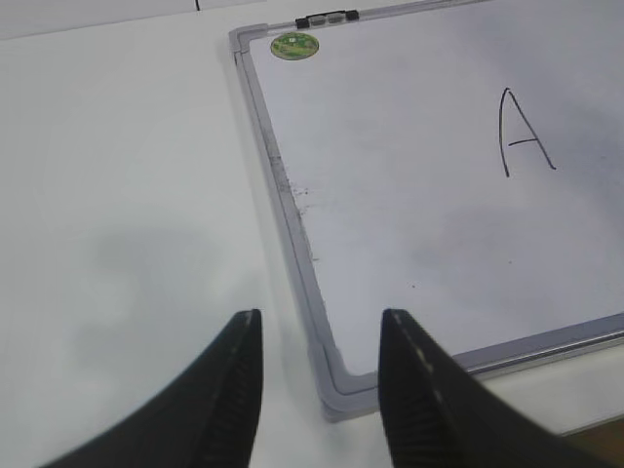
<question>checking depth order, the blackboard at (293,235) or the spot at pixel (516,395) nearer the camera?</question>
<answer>It's the spot at pixel (516,395).</answer>
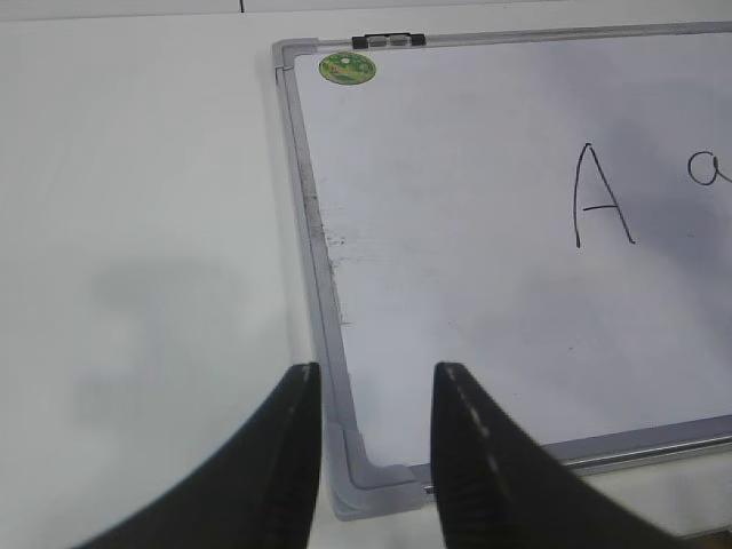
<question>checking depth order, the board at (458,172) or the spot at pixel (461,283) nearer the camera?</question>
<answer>It's the spot at pixel (461,283).</answer>
